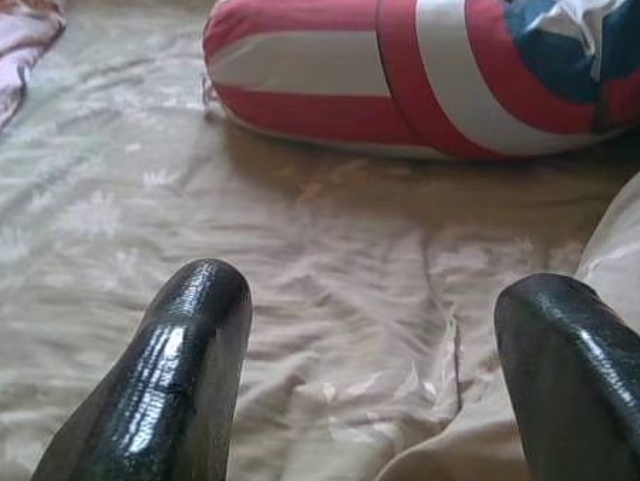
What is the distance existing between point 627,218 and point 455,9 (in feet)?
0.934

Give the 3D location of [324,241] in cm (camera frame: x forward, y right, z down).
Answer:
(57.3, 0.5, 0.1)

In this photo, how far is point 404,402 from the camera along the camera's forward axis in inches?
16.17

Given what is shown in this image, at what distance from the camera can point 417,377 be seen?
431mm

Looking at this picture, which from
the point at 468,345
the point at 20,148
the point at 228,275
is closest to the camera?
the point at 228,275

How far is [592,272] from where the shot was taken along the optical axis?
450 millimetres

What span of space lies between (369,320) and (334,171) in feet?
0.815

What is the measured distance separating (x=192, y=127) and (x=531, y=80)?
1.384 feet

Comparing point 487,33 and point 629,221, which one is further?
point 487,33

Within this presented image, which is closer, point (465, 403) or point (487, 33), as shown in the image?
point (465, 403)

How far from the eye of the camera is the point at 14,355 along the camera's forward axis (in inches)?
17.42

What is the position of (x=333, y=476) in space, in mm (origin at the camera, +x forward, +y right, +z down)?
(362, 9, 153)

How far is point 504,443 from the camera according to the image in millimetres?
304

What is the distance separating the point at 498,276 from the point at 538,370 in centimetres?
47.0

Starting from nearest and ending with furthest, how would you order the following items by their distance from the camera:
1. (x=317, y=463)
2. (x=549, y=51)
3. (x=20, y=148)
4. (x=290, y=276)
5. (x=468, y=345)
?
1. (x=317, y=463)
2. (x=468, y=345)
3. (x=290, y=276)
4. (x=549, y=51)
5. (x=20, y=148)

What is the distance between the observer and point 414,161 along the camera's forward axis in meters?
0.692

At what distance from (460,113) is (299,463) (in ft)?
1.345

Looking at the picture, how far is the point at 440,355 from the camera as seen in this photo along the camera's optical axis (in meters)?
0.452

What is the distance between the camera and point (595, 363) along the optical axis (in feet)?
0.229

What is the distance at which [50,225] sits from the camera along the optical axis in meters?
0.579

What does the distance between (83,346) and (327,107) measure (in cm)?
36.3

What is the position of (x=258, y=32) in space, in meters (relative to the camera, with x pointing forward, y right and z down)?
(0.650, -0.069, -0.234)

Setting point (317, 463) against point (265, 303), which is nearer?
point (317, 463)
